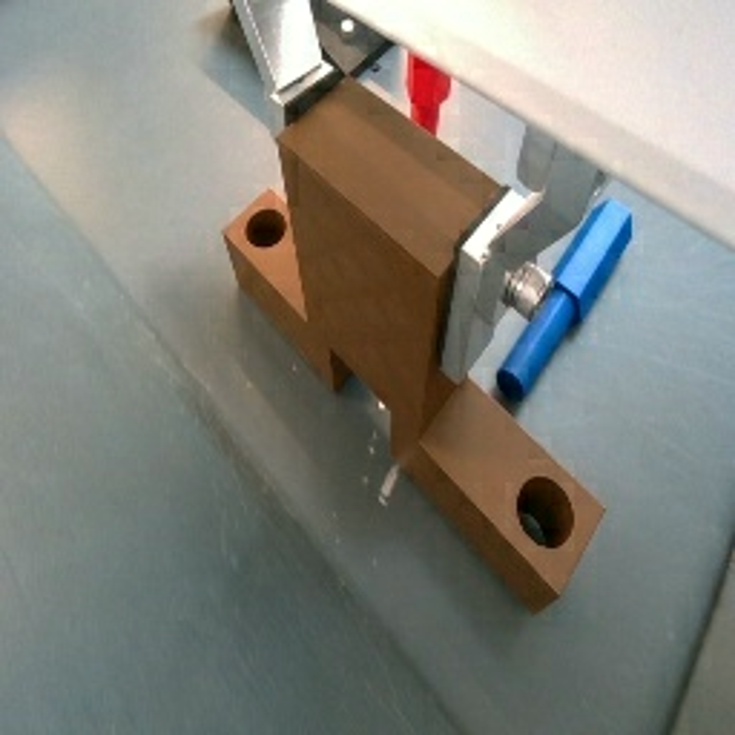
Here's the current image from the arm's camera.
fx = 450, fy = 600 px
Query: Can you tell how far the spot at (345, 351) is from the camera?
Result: About 6.9 inches
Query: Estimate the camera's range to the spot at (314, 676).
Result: About 5.8 inches
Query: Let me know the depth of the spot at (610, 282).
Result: About 9.2 inches
